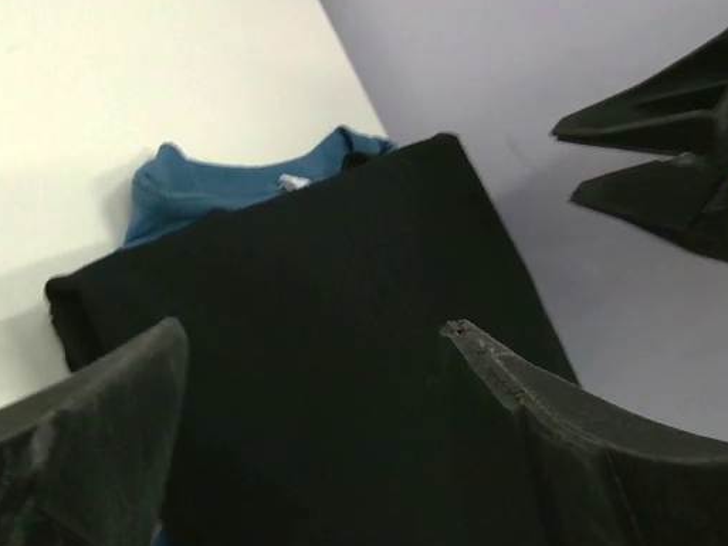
the surface at 528,107 distance from lens: 0.407 m
the cloth at 332,345 observed depth: 0.239 m
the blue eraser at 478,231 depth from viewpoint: no blue eraser in this image
the surface at 293,240 to the surface at 544,297 straight line: 0.241 m
